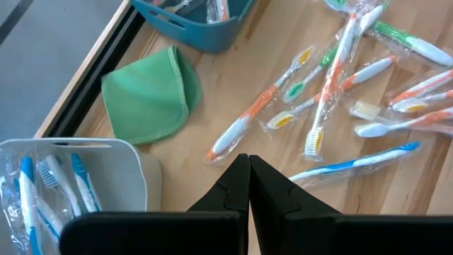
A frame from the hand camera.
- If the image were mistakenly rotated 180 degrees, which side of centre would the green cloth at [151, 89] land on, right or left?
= right
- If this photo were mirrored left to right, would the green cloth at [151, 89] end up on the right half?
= yes
